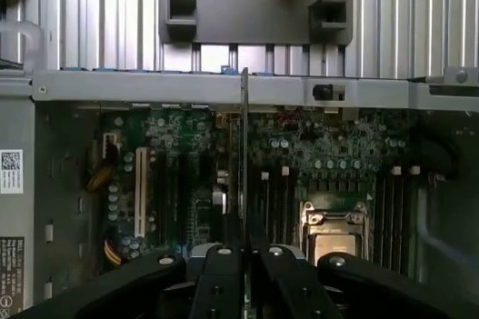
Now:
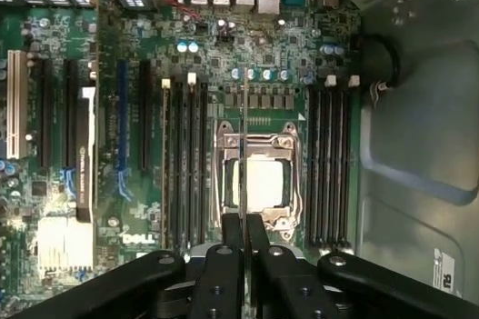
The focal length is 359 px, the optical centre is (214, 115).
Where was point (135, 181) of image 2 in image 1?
hidden
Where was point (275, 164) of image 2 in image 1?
[349, 237]
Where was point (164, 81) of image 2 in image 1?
[263, 174]
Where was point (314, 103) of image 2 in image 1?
[380, 185]
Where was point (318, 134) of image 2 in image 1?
[383, 211]
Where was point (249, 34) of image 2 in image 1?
[328, 130]
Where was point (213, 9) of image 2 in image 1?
[299, 111]
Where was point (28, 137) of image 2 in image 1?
[151, 219]
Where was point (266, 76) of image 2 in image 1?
[343, 166]
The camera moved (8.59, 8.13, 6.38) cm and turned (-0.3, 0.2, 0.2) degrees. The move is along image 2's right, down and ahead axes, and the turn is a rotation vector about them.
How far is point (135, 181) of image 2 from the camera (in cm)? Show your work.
Same point in image 1: hidden, so can't triangulate
Estimated depth ≈ 30.2 cm
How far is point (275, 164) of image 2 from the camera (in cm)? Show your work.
Same point in image 1: (349, 237)
Lens distortion: small
Without the rotation = (349, 237) rotated by (0.3, -0.2, -0.2) degrees = (348, 234)
Disparity in x = 348 - 275 = 73 px
Pixels from centre = 348 - 214 = 134 px
Depth = (focal length · move right - pixels from centre · move ahead) / disparity = (359 · 8.59 - 134 · 6.38) / 73 = (3083.81 - 854.92) / 73 = 2228.89 / 73 = 30.5 cm
